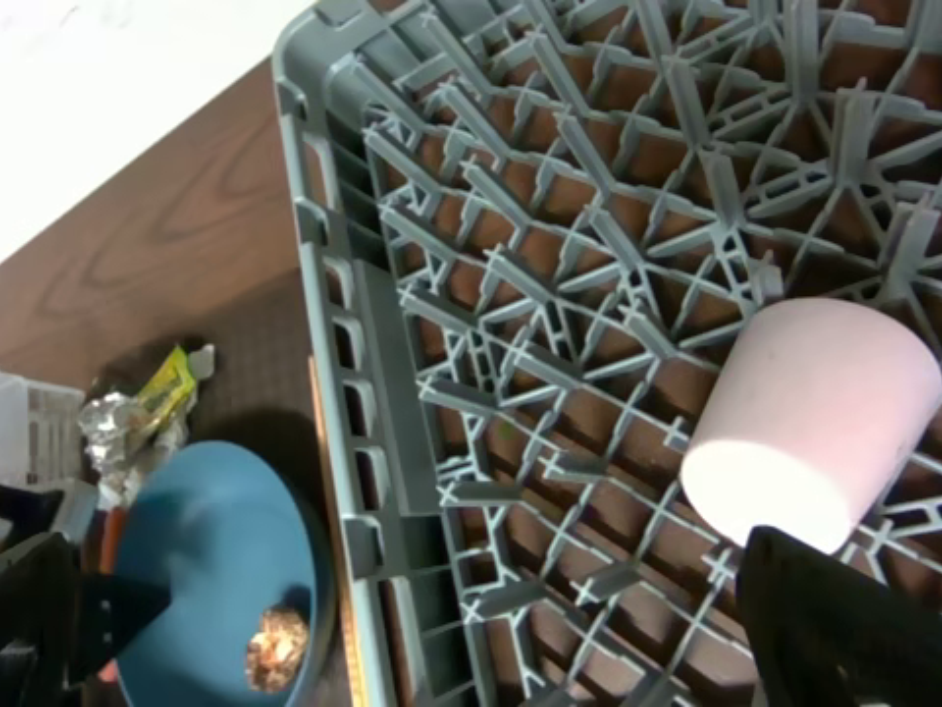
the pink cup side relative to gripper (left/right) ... Right.
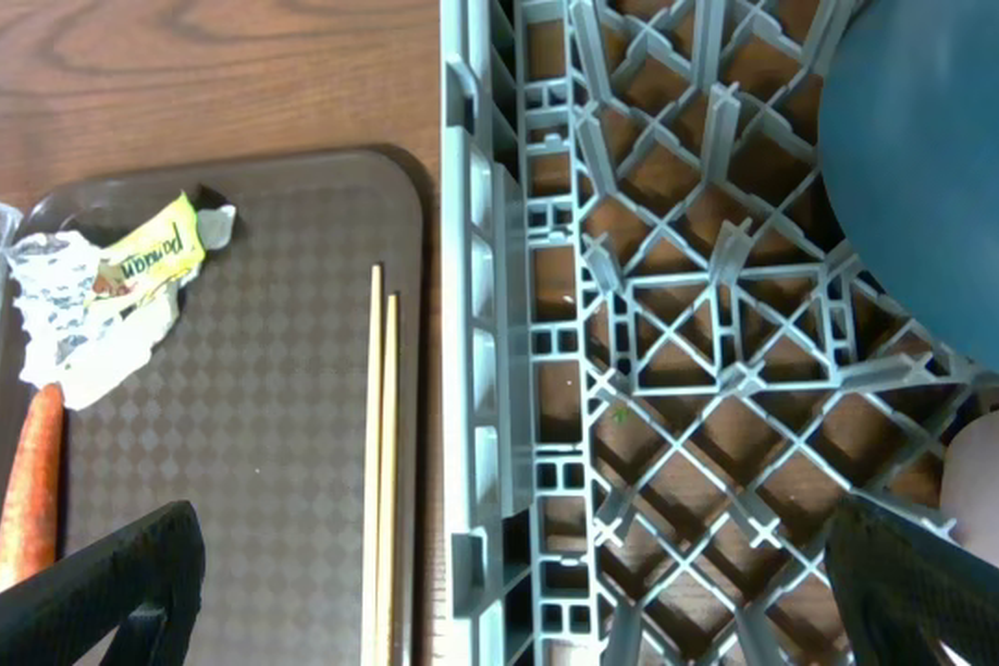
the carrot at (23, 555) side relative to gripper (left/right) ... Left.
